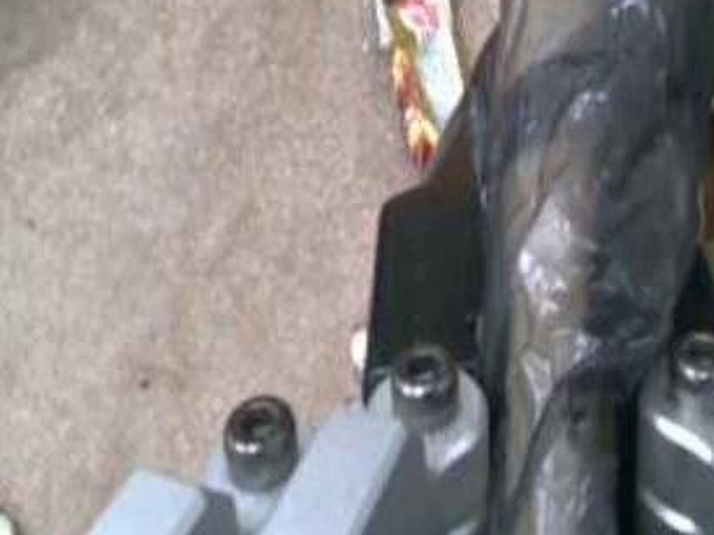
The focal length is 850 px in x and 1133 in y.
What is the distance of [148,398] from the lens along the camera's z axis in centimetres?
58.7

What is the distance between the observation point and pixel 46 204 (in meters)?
0.66

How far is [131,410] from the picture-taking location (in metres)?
0.59

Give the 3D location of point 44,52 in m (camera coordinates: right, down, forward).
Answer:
(-0.253, -0.133, 0.717)

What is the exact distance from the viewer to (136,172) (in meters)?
0.66

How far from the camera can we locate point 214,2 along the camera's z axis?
27.90 inches

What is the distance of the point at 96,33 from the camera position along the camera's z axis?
71.7 centimetres

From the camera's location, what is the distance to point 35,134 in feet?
2.25

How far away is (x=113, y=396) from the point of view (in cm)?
59.3

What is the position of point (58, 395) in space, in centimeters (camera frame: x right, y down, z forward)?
(-19.5, 6.2, 60.0)

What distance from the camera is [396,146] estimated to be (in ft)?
2.03

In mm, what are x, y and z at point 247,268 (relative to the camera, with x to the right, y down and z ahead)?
(-73, -1, 608)
